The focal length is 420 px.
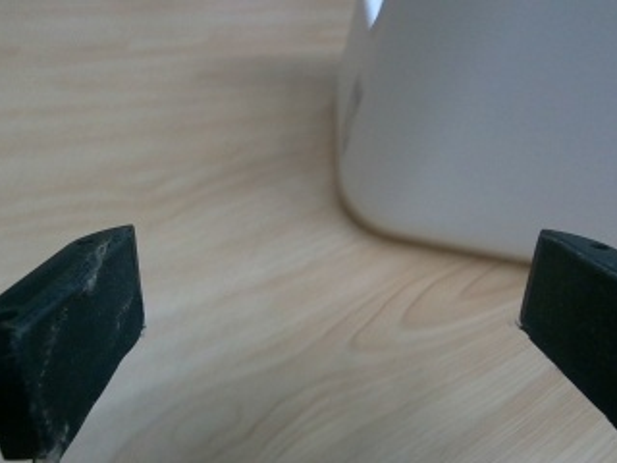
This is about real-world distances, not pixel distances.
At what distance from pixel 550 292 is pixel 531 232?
0.451ft

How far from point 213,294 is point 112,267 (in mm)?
101

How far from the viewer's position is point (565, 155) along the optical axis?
0.599 ft

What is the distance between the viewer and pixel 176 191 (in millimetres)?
216

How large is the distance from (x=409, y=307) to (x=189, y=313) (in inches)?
3.96

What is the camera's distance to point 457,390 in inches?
6.90

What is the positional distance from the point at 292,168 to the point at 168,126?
0.08m

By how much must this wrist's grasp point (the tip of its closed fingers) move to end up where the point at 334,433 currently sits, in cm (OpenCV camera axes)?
(0.4, 6.6, 3.8)

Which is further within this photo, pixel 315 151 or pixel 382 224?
pixel 315 151

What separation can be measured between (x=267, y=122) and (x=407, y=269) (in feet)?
0.44

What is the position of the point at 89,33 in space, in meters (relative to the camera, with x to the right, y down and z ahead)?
(-0.166, -0.150, 0.309)

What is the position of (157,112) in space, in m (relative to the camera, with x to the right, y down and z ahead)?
(-0.095, -0.074, 0.258)

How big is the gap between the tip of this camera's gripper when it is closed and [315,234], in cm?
10.4

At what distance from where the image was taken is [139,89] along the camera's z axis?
27.1 centimetres

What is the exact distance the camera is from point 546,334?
91 mm

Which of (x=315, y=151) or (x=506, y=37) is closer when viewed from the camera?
(x=506, y=37)

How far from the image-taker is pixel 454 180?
0.639ft

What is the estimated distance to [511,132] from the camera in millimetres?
177

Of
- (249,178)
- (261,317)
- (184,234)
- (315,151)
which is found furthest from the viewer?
(315,151)

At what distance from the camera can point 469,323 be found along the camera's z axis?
0.658ft

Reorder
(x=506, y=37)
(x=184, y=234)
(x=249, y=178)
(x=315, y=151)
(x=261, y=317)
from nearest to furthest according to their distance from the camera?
(x=506, y=37) < (x=261, y=317) < (x=184, y=234) < (x=249, y=178) < (x=315, y=151)

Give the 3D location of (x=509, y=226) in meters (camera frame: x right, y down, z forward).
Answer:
(0.100, -0.002, 0.211)

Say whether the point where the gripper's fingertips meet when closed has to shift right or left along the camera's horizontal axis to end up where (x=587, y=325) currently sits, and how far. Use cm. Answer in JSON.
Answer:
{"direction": "right", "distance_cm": 4.7}

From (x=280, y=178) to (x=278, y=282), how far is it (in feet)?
0.24

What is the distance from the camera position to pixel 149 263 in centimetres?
18.3

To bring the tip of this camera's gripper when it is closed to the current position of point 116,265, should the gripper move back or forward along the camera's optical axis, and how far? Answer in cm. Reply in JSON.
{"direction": "back", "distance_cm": 3.2}

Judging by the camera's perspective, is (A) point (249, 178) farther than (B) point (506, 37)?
Yes
